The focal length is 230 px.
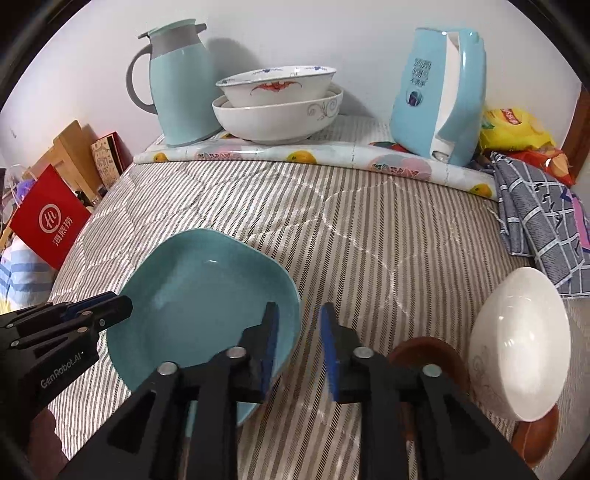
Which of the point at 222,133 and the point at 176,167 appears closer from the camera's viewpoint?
the point at 176,167

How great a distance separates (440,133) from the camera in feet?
0.70

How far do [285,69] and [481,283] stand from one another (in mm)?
438

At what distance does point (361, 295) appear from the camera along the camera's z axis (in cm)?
17.9

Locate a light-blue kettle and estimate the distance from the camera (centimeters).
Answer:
(439,96), 19.2 centimeters

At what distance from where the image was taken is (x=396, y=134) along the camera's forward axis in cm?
28.8

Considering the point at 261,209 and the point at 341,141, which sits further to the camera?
the point at 341,141

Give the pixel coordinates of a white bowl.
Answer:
[516, 351]

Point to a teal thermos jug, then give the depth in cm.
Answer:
(177, 81), 25.0 cm

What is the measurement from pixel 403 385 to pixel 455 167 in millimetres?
278

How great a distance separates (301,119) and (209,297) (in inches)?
8.71

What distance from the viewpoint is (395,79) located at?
295 mm

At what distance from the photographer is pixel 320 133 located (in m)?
0.33

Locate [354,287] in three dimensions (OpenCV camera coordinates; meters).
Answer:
(0.045, 0.030, 0.183)

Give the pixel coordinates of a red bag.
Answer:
(50, 222)

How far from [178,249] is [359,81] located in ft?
1.31

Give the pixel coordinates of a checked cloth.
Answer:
(542,218)

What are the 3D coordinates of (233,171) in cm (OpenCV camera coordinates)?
(-8.9, -10.8, 28.5)

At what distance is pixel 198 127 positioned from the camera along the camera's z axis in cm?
32.7

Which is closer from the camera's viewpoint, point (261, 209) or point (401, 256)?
point (401, 256)

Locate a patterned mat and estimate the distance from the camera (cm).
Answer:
(313, 157), 26.2 cm

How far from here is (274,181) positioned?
265 millimetres

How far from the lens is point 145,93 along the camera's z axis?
37.3 cm
